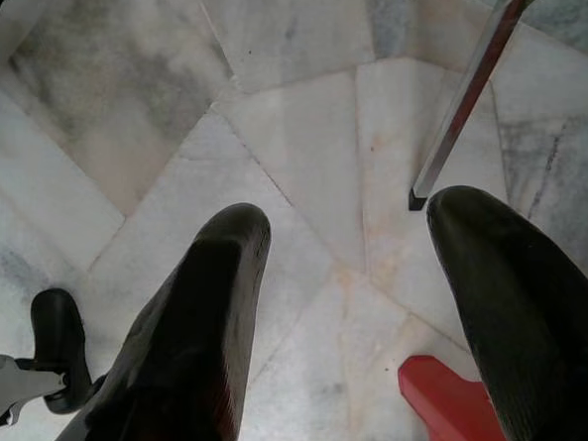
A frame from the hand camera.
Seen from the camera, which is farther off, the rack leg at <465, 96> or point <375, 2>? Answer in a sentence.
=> In terms of distance to the camera, between the rack leg at <465, 96> and point <375, 2> the larger belongs to point <375, 2>.
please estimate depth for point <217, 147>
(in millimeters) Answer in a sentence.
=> Seen from the camera, point <217, 147> lies at a depth of 643 mm.
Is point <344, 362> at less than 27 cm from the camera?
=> no
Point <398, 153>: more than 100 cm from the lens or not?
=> no
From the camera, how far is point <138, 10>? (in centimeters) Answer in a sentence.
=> Looking through the camera, point <138, 10> is about 64.1 cm away.
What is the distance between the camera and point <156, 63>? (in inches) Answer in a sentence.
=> Relative to the camera, point <156, 63> sits at a depth of 25.2 in.
